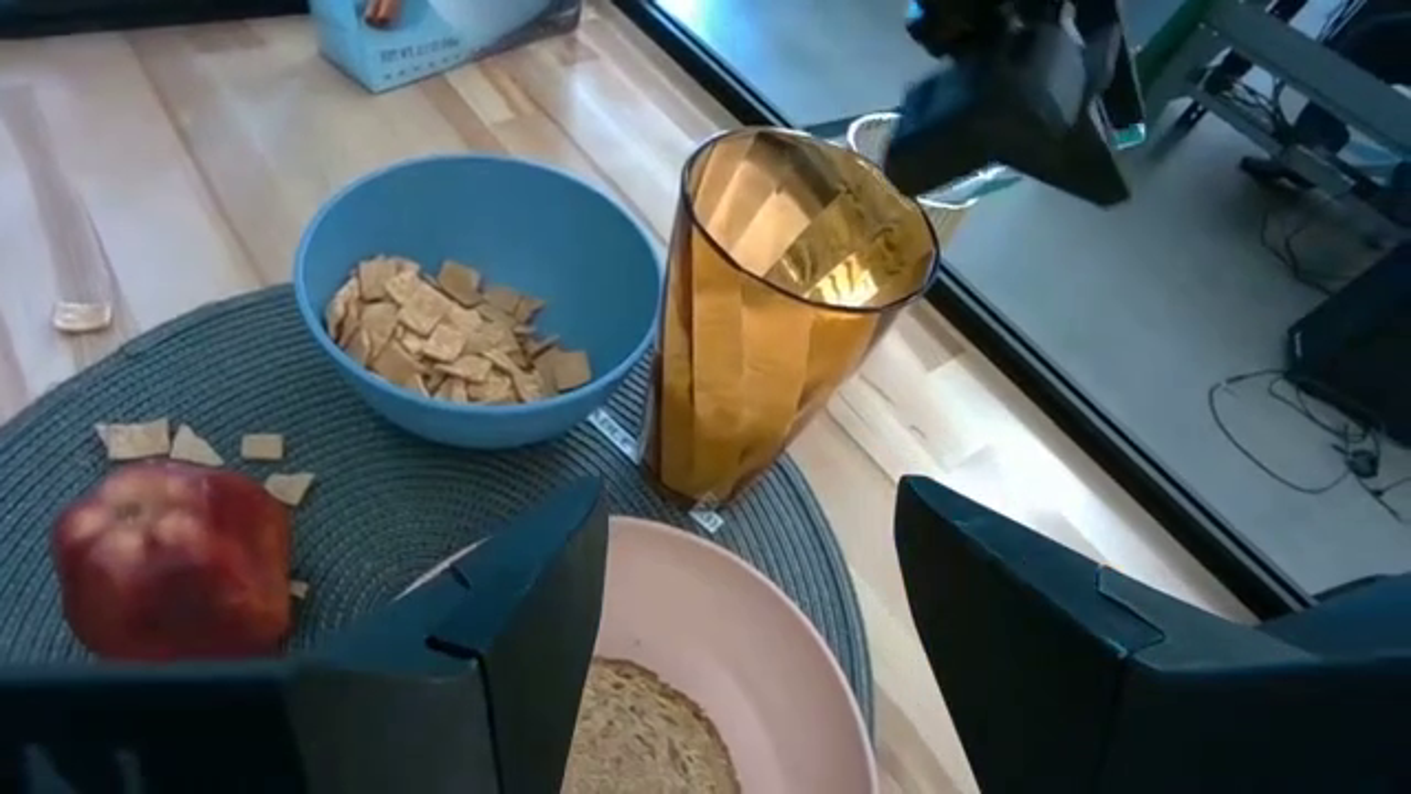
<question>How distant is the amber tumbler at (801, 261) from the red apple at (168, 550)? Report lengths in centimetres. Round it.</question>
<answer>about 23 centimetres</answer>
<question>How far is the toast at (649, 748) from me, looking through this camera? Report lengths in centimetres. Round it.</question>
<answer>about 27 centimetres</answer>
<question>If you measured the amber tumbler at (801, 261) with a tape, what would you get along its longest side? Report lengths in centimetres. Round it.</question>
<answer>about 13 centimetres</answer>
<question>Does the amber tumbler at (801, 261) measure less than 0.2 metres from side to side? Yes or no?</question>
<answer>yes</answer>
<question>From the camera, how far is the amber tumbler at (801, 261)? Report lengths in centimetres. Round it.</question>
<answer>about 28 centimetres</answer>
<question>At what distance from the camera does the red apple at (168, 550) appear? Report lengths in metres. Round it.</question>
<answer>about 0.20 metres</answer>
